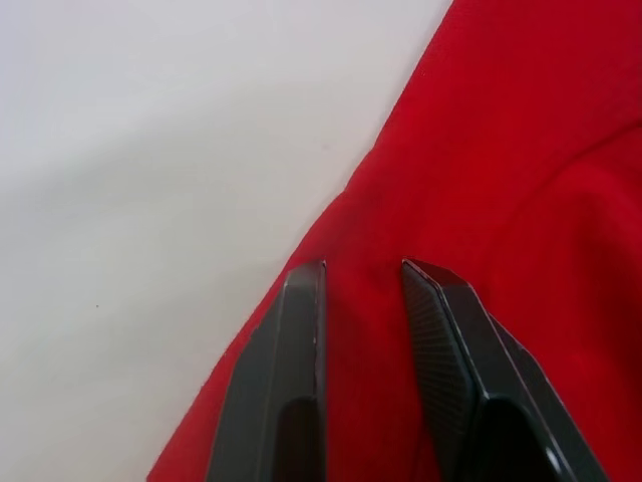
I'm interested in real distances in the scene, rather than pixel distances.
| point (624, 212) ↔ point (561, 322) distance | 3.3 cm. |
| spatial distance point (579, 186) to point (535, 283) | 3.0 cm. |
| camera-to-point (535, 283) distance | 9.7 cm. |
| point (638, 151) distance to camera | 10.6 cm. |
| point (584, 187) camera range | 10.3 cm. |
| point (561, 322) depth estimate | 9.4 cm. |
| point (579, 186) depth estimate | 10.3 cm. |
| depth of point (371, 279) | 9.4 cm. |
